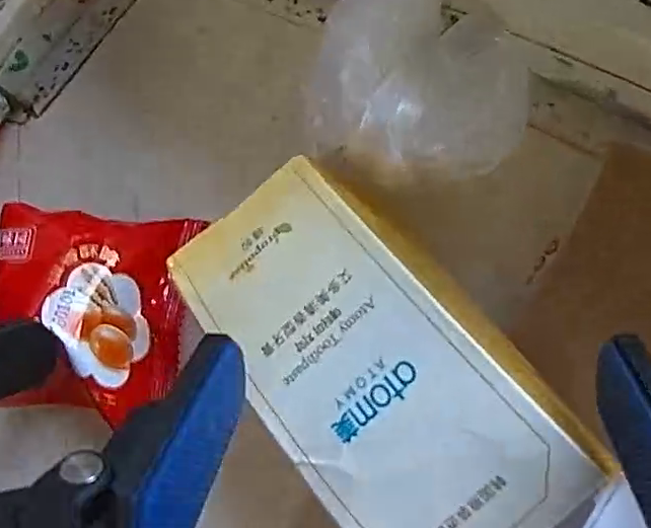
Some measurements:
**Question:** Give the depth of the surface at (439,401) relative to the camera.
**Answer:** 4.9 in.

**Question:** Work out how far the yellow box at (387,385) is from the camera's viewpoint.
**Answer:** 5.2 in.

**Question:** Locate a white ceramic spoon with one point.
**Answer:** Not found.

